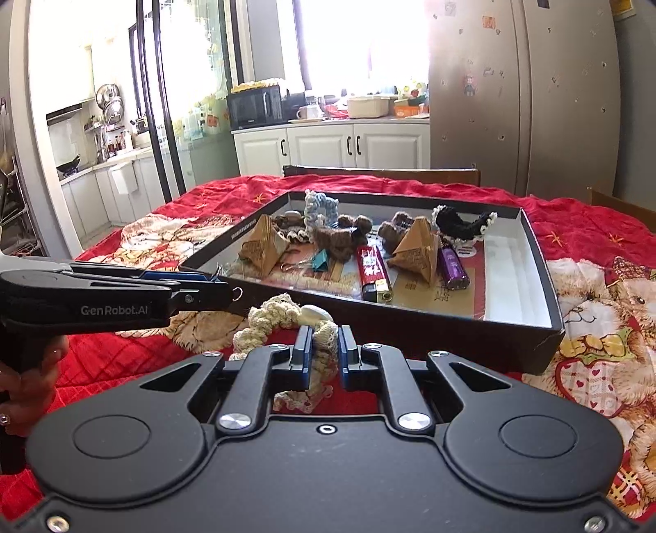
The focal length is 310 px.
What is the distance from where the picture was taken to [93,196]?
2.780 metres

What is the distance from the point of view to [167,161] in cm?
171.0

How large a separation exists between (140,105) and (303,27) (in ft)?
7.447

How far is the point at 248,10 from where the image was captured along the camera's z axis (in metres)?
1.772

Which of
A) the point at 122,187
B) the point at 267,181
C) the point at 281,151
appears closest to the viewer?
the point at 267,181

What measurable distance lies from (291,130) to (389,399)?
1.932m

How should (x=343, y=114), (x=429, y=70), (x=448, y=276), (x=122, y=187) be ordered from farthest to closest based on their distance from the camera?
1. (x=122, y=187)
2. (x=343, y=114)
3. (x=429, y=70)
4. (x=448, y=276)

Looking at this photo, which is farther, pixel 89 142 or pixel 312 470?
pixel 89 142

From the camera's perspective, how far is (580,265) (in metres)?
0.248

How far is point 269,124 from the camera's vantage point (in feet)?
6.074

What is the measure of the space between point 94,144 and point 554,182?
454.0 cm

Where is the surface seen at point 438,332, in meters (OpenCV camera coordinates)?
(0.070, 0.047, 0.179)

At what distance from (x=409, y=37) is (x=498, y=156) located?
1170 mm

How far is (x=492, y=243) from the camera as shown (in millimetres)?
309

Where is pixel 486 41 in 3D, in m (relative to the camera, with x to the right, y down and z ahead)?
(0.635, -0.863, 0.858)

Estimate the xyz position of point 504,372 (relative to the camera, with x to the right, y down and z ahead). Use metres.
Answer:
(0.121, 0.078, 0.171)

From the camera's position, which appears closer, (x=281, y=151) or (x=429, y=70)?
(x=429, y=70)

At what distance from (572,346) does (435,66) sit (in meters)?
1.219

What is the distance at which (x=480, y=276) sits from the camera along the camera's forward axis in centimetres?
25.9

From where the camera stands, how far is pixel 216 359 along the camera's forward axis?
0.273ft

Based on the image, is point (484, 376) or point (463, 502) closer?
point (463, 502)

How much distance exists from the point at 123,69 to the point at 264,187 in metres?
3.865

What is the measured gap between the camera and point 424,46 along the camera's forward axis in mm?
1035
